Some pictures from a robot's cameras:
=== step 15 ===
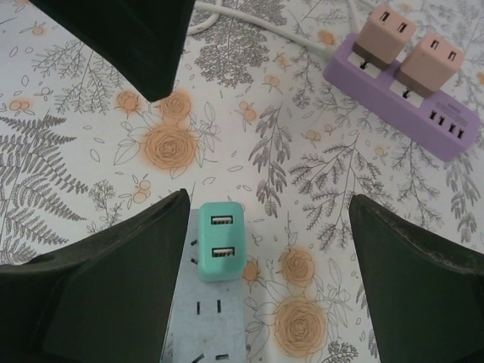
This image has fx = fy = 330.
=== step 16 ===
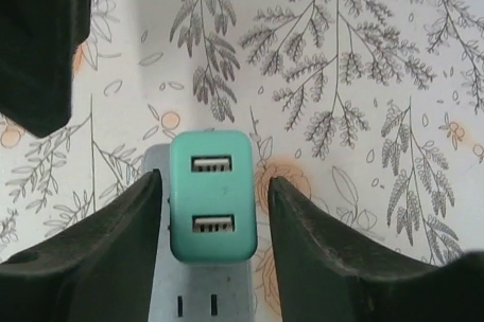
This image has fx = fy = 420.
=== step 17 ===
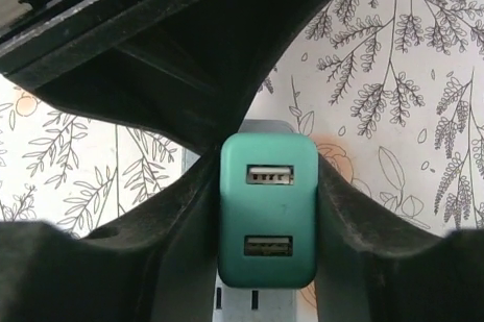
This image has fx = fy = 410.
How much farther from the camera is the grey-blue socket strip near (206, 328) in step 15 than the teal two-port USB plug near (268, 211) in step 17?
9.5 cm.
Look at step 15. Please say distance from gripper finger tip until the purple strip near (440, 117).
24.7 cm.
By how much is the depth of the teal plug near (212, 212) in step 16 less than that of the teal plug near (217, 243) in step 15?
5.7 cm.
